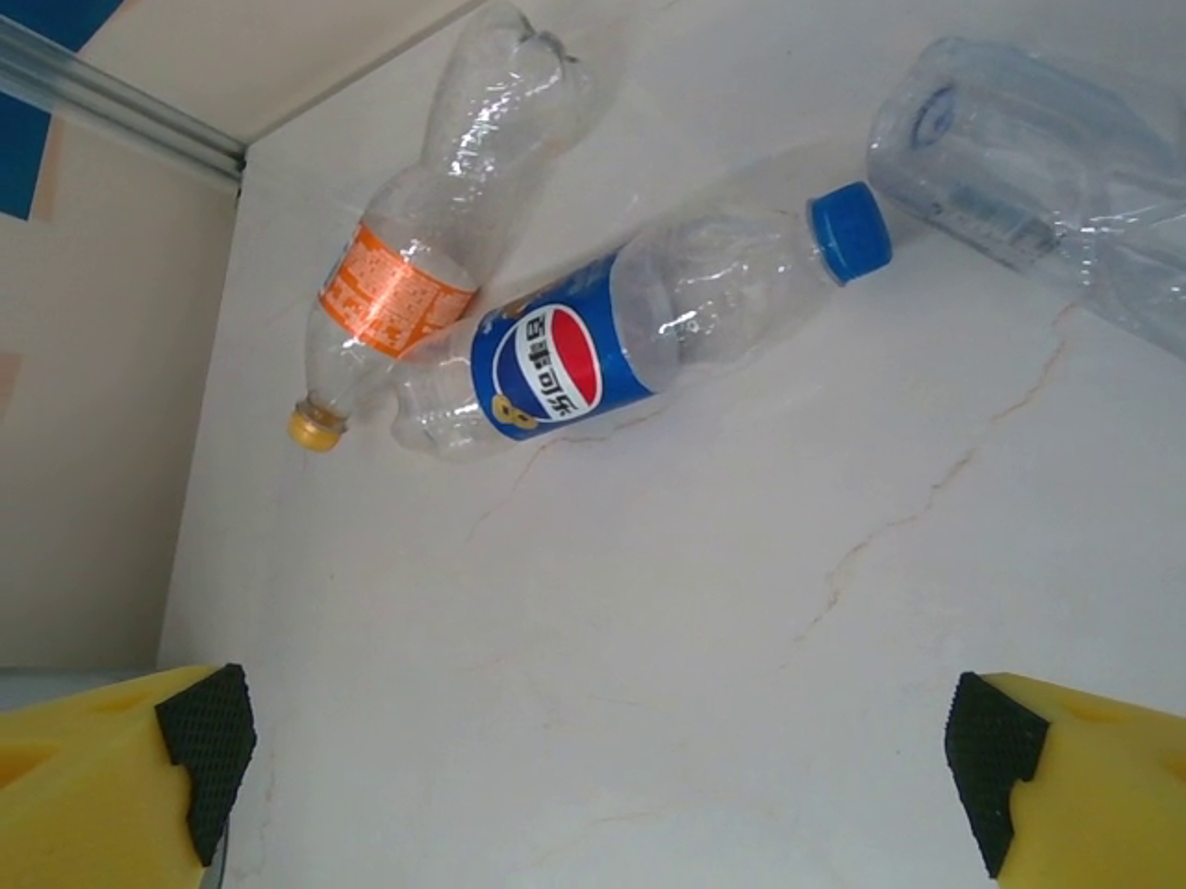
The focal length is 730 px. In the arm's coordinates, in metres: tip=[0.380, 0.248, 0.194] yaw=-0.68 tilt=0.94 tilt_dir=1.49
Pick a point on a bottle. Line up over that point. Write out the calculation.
Bottle: pixel (706, 286)
Spot straight below the gripper: (945, 668)
Error right in the image ≈ -0.059 m
Error up in the image ≈ 0.136 m
Image right, in the arm's axes = (cos(yaw), sin(yaw)) = (cos(-0.68), sin(-0.68)) = (0.778, -0.629)
Image up, in the arm's axes = (-sin(yaw), cos(yaw)) = (0.629, 0.778)
Move = error right * image right + error up * image up = -0.059 * (0.778, -0.629) + 0.136 * (0.629, 0.778) = (0.040, 0.143) m
Goal = tip + move = (0.380, 0.248) + (0.040, 0.143) = (0.420, 0.391) m
Length of the move = sqrt(0.040^2 + 0.143^2) = 0.148 m
Lined up to begin with (within 0.02 m)? 0.148 >= 0.02, so no
